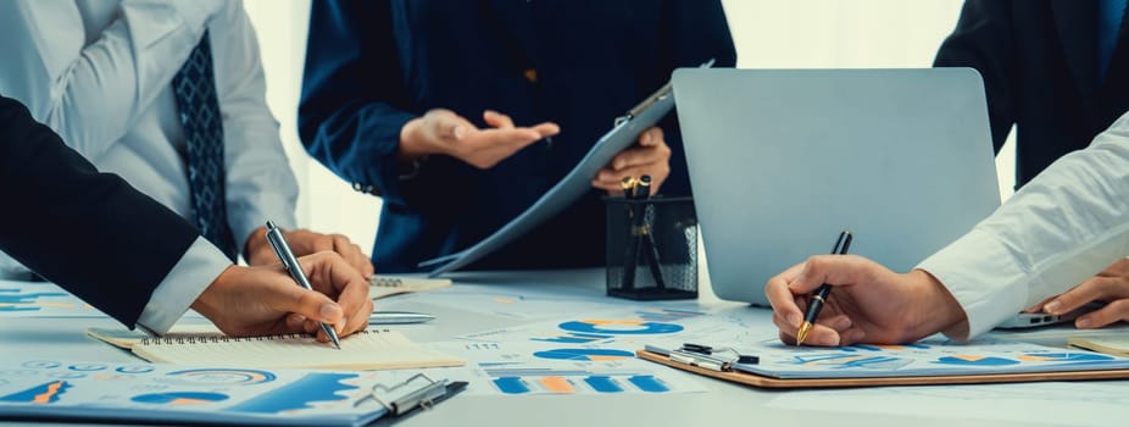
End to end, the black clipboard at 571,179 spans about 0.3 meters.
